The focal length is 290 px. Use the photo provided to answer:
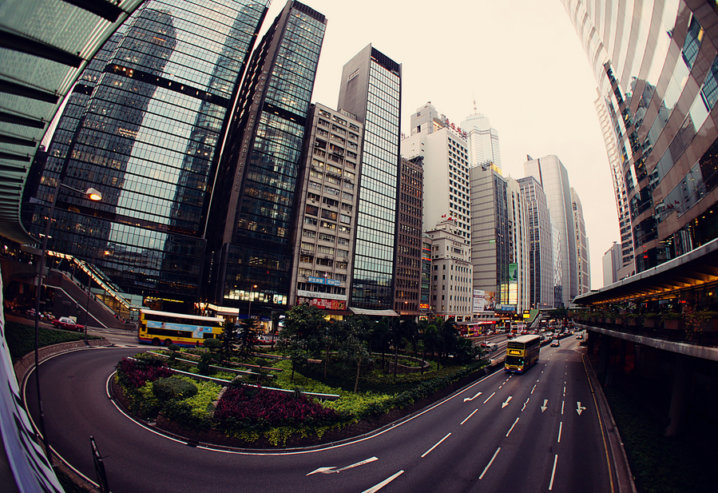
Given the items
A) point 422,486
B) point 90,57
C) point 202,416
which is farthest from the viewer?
point 202,416

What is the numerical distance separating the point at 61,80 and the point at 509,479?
2255cm

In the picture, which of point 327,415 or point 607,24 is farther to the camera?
point 607,24

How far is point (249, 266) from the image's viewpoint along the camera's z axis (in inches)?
2768

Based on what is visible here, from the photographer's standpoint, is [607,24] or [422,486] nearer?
[422,486]

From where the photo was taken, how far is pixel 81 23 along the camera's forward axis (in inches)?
229

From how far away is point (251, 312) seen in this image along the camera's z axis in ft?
227

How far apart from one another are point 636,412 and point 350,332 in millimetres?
23505

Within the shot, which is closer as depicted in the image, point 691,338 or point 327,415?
point 691,338

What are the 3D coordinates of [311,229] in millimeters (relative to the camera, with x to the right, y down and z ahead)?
(-12891, -4588, 79688)

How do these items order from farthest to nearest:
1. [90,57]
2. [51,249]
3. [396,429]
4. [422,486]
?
[51,249]
[396,429]
[422,486]
[90,57]

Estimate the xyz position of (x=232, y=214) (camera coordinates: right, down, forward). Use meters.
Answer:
(-31.06, -7.86, 71.69)

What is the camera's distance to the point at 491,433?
1984 centimetres

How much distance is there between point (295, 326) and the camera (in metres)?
32.3

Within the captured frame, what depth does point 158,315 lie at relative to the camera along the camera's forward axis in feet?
126

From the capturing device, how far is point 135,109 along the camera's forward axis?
79062 mm

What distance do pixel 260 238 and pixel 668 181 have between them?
7100 cm

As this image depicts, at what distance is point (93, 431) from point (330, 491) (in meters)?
12.8

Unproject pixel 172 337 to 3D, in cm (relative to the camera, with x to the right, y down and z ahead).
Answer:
(-2478, 1212, 3878)

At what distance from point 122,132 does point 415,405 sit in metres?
95.7

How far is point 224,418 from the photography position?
16.3 metres

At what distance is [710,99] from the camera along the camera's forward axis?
18766mm

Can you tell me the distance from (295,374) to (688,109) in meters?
38.8
